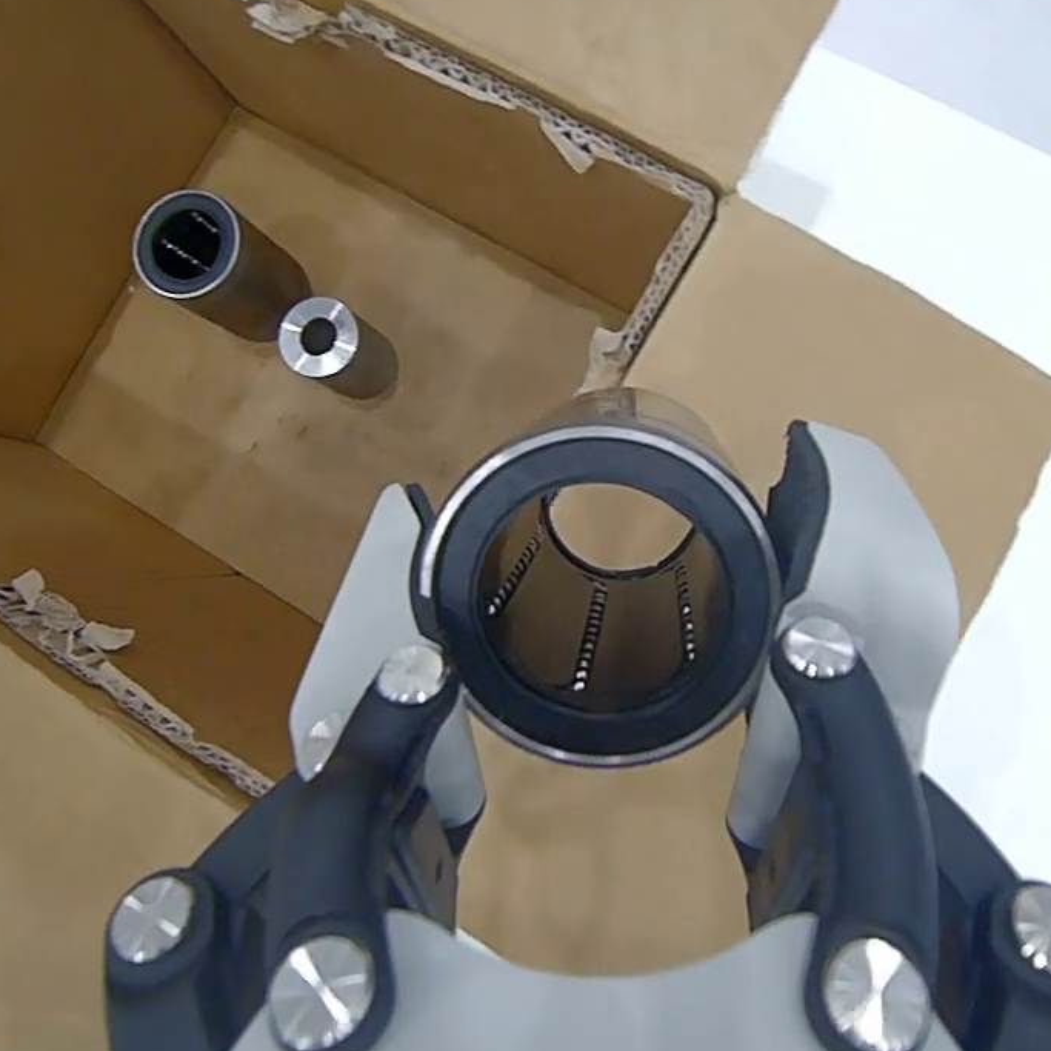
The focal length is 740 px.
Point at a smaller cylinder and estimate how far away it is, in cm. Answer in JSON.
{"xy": [325, 340], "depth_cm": 34.8}
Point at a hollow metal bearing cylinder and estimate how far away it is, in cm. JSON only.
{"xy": [557, 651], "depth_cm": 11.2}
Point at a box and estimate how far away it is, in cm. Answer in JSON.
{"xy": [476, 2], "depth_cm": 22.5}
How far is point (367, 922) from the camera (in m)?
0.064
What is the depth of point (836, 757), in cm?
7.4
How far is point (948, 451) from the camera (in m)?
0.208
